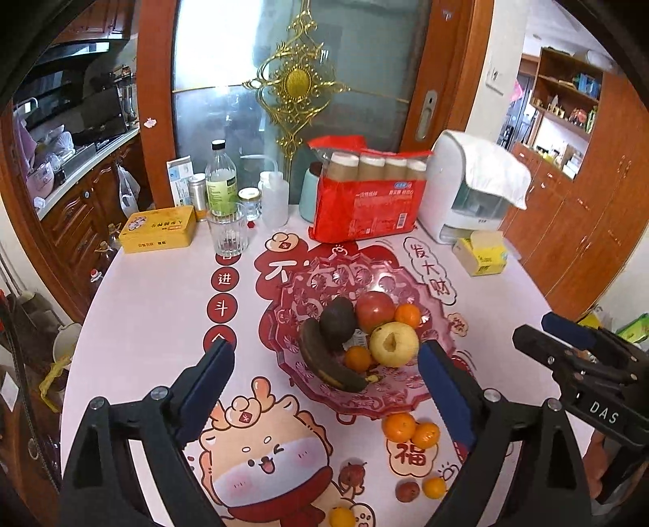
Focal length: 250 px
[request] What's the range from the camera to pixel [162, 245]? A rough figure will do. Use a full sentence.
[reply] The z-distance from the camera to pixel [162, 245] is 47 cm.
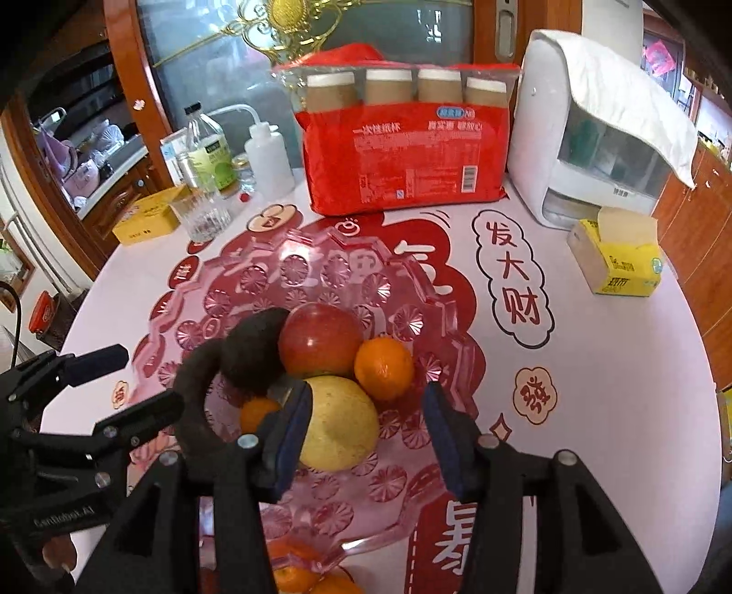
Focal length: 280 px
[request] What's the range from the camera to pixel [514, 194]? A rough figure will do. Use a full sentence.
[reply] The z-distance from the camera to pixel [514, 194] is 39 cm.
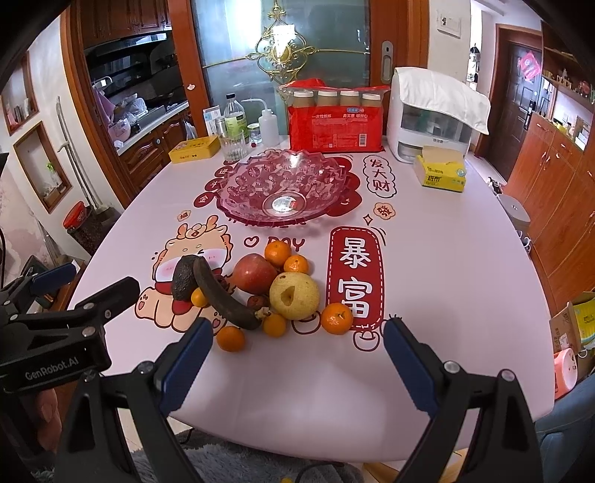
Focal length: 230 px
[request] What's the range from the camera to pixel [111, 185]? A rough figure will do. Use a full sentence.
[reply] The z-distance from the camera to pixel [111, 185] is 103 cm.
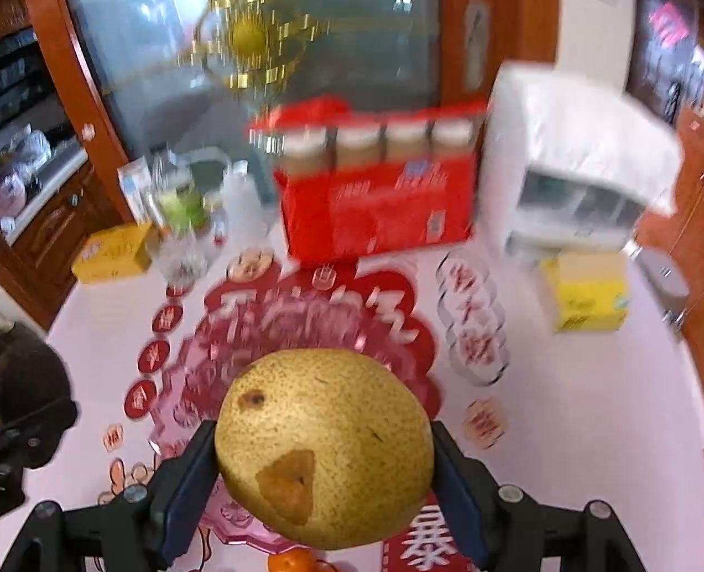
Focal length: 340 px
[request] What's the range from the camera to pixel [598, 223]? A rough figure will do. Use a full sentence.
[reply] The z-distance from the camera to pixel [598, 223] is 39 cm.
